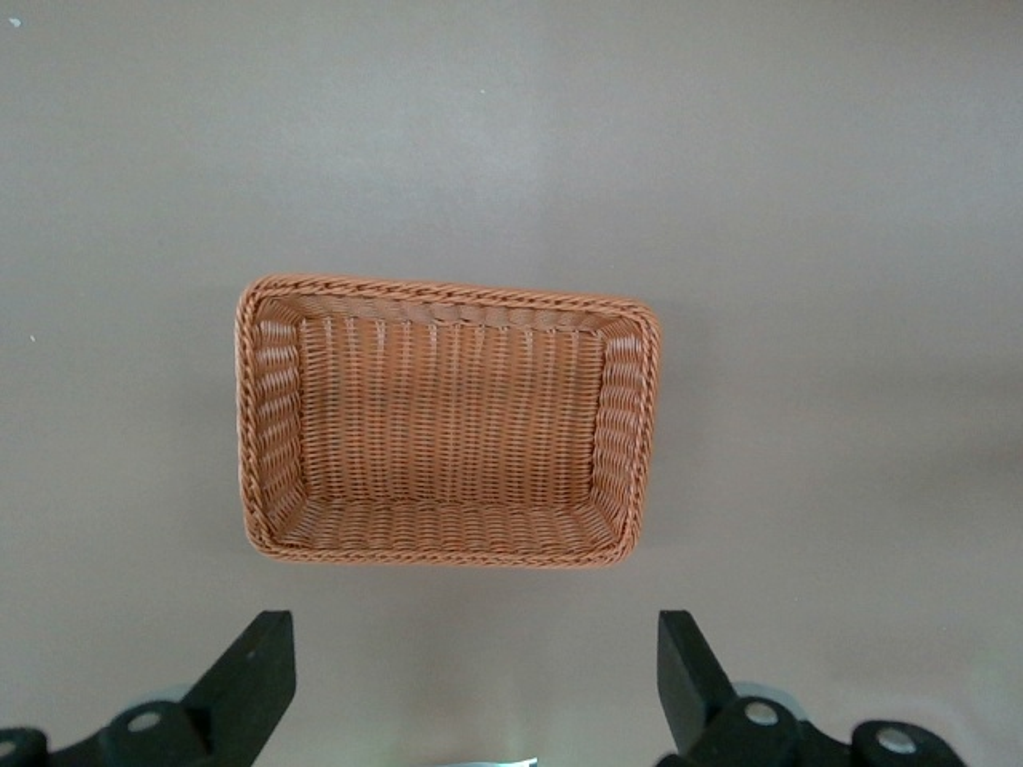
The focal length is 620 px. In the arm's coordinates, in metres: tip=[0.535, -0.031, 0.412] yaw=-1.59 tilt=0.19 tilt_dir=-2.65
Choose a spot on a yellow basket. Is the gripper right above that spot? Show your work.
Yellow basket: pixel (427, 422)
Going straight down, the gripper lands at: (461, 345)
Gap right in the image ~ -0.034 m
Gap up in the image ~ -0.071 m
Image right, in the arm's axes = (cos(yaw), sin(yaw)) = (cos(-1.59), sin(-1.59)) = (-0.019, -1.000)
Image up, in the arm's axes = (-sin(yaw), cos(yaw)) = (1.000, -0.019)
Move = gap right * image right + gap up * image up = -0.034 * (-0.019, -1.000) + (-0.071) * (1.000, -0.019) = (-0.070, 0.035) m
Goal = tip + move = (0.535, -0.031) + (-0.070, 0.035) = (0.465, 0.004) m
Distance to move = sqrt((-0.070)**2 + 0.035**2) = 0.078 m
Lined up (within 0.02 m)? 0.078 >= 0.02, so no
